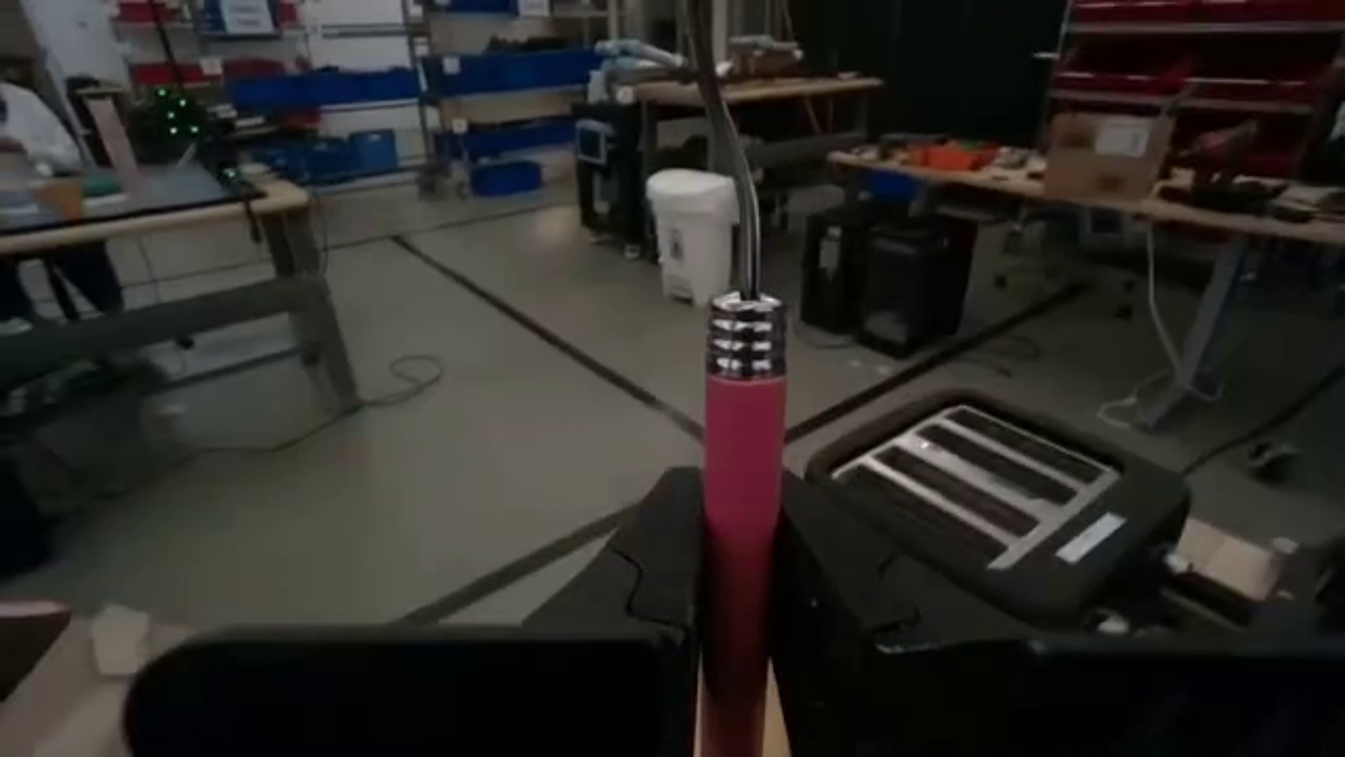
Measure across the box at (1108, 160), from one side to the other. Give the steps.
Physical size ≈ 29.0 cm
Opposite edges: (1108, 114), (1108, 196)
Apparent size = 196 - 114 = 82 px
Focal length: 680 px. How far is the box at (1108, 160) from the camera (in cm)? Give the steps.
Distance from the camera = focal length · physical size / apparent size = 680 · 29.0 / 82 = 240.5 cm
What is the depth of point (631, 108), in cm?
399.5
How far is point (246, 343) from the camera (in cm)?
311.7
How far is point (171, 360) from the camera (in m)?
2.969
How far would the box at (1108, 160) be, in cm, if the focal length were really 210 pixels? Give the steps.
Distance from the camera = focal length · physical size / apparent size = 210 · 29.0 / 82 = 74.3 cm
